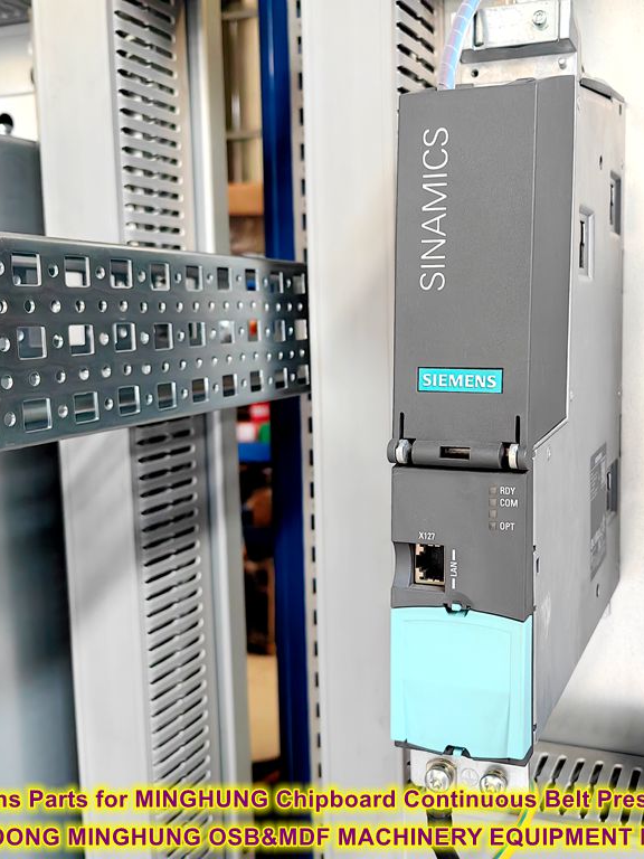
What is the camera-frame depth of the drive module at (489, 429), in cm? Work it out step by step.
Edges: (515, 79), (502, 779)
True size across the line of sight ≈ 29.9 cm
Apparent size = √((515 − 502)² + (779 − 79)²) = 700 px
Focal length ≈ 890 px
Distance = focal length × true size / apparent size = 890 × 29.9 / 700 = 38.0 cm
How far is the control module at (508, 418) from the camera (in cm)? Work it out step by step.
Edges: (512, 82), (499, 764)
True size across the line of sight ≈ 29.1 cm
Apparent size = √((512 − 499)² + (764 − 82)²) = 682 px
Distance = focal length × true size / apparent size = 890 × 29.1 / 682 = 38.0 cm
